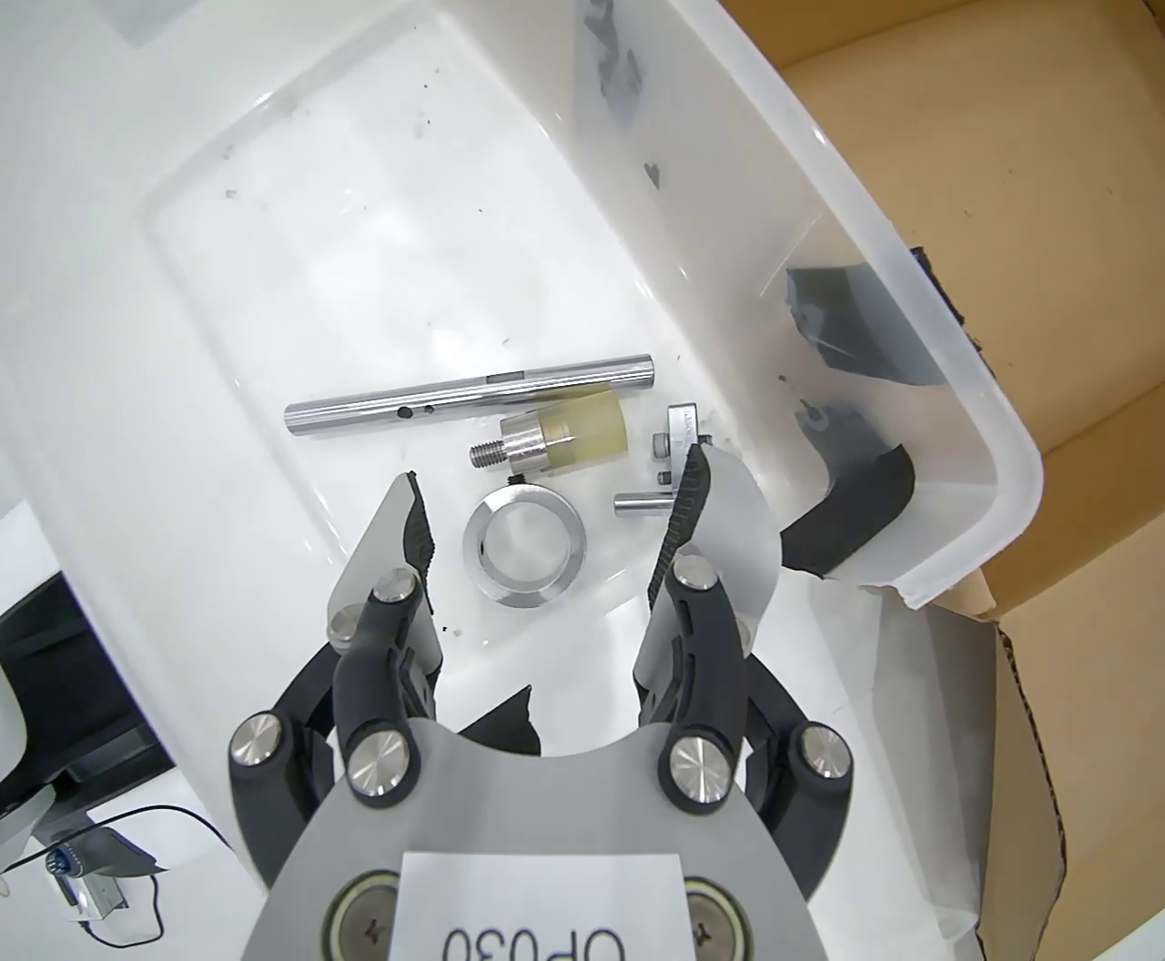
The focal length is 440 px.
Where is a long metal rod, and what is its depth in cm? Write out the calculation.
Position in the image: (471, 395)
Endpoints: (285, 423), (653, 369)
Span in pixels = sqrt((653 - 285)^2 + (423 - 369)^2) = 372 px
True span ≈ 16.2 cm
Distance = focal length * true span / span in pixels = 440 * 16.2 / 372 = 19.2 cm
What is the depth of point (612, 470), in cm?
19.3
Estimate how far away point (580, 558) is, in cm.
19.1
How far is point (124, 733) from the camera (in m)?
0.527
